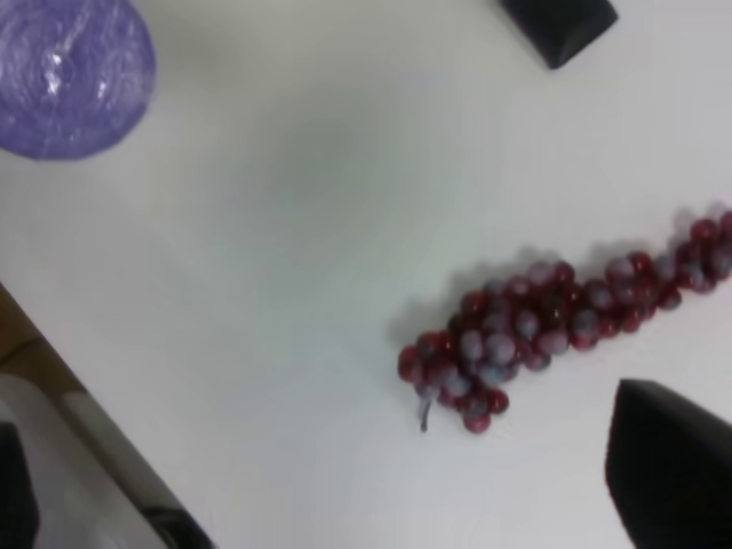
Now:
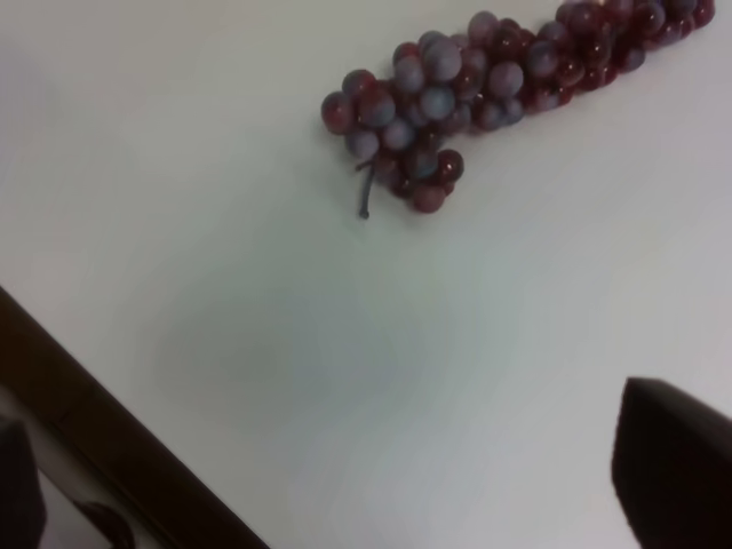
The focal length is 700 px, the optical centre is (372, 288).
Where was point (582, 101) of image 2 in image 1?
[621, 331]
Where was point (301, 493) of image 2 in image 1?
out of view
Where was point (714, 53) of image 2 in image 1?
out of view
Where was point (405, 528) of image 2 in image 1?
out of view
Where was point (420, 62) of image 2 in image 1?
[481, 339]
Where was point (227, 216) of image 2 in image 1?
[314, 412]
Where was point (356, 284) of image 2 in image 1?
[413, 486]
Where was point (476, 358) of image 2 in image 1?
out of view
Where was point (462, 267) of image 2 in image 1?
[501, 480]
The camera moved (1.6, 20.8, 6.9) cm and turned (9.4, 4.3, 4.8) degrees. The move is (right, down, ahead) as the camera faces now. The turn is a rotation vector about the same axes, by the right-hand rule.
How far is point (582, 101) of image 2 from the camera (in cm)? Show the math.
Match in image 1: (621, 331)
Lens distortion: small
With the camera's turn undone = (621, 331) rotated by (-9.4, -4.3, -4.8) degrees = (575, 427)
Parallax in y = 427 - 101 = 326 px
Pixels from centre = 427 - 288 = 139 px
Depth = (focal length · move down - pixels from centre · move ahead) / parallax = (700 · 20.8 - 139 · 6.9) / 326 = (14560 - 959.1) / 326 = 13600.9 / 326 = 41.7 cm
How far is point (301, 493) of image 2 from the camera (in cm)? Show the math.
Match in image 1: out of view, so can't triangulate
Estimated depth ≈ 33.2 cm
